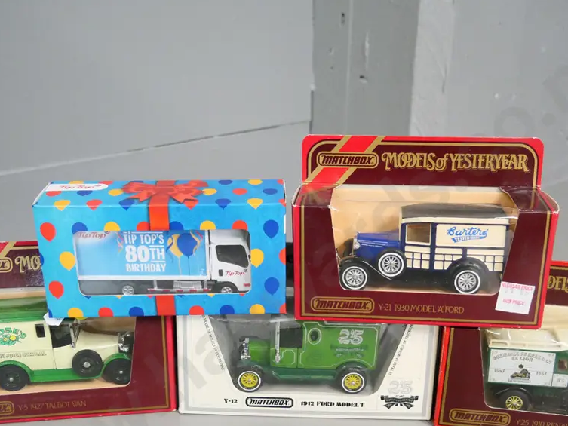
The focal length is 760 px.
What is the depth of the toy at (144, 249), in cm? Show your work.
Edges: (39, 249), (286, 243)
Real size ~ 15.5 cm
Size in pixels = sqrt((286 - 39)**2 + (249 - 243)**2) = 247 px
Distance = focal length * real size / size in pixels = 760 * 15.5 / 247 = 47.7 cm
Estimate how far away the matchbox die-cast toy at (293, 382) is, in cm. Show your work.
Edges: (177, 363), (434, 371)
Real size ~ 17.0 cm
Size in pixels = sqrt((434 - 177)**2 + (371 - 363)**2) = 257 px
Distance = focal length * real size / size in pixels = 760 * 17.0 / 257 = 50.3 cm
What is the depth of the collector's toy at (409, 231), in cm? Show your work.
Edges: (293, 231), (556, 231)
Real size ~ 16.0 cm
Size in pixels = 556 - 293 = 263 px
Distance = focal length * real size / size in pixels = 760 * 16.0 / 263 = 46.2 cm
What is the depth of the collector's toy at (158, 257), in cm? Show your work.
Edges: (39, 251), (285, 247)
Real size ~ 15.4 cm
Size in pixels = sqrt((285 - 39)**2 + (251 - 247)**2) = 246 px
Distance = focal length * real size / size in pixels = 760 * 15.4 / 246 = 47.6 cm
